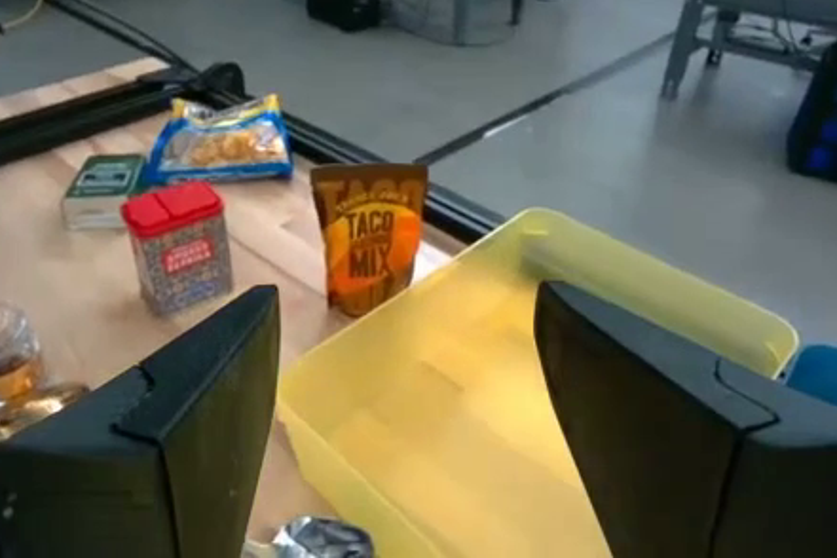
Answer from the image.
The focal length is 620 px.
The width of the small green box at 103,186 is 6.2 cm.
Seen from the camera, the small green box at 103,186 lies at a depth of 55.3 cm.
